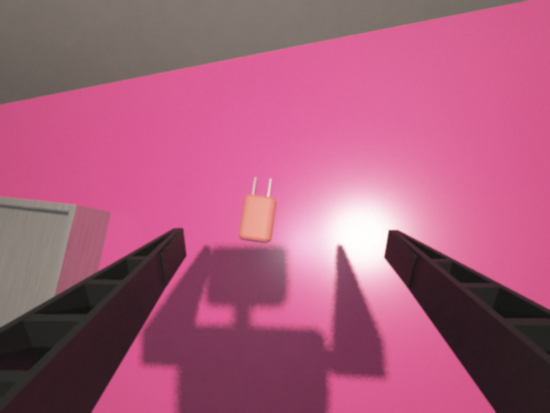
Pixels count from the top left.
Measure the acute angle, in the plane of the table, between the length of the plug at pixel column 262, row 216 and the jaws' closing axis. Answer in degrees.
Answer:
83 deg
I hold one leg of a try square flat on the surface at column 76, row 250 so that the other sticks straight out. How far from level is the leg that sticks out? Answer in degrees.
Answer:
0 deg
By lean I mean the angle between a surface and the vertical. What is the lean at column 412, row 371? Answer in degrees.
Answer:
90 deg
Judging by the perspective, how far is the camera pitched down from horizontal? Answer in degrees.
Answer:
77 deg
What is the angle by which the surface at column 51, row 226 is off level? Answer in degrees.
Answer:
0 deg
